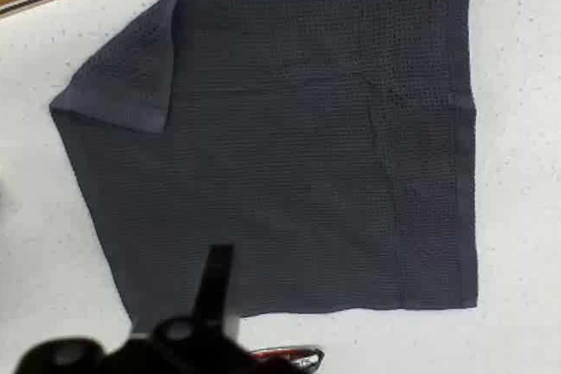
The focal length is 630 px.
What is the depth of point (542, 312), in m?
0.638
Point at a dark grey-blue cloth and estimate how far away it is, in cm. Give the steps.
Position in the image: (266, 114)
Edge pixels: (67, 151), (473, 122)
Apparent size = sqrt((473 - 67)^2 + (151 - 122)^2) = 407 px
Real size ≈ 34.4 cm
Distance = focal length * real size / apparent size = 630 * 34.4 / 407 = 53.2 cm
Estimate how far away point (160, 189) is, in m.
0.553
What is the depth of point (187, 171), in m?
0.545
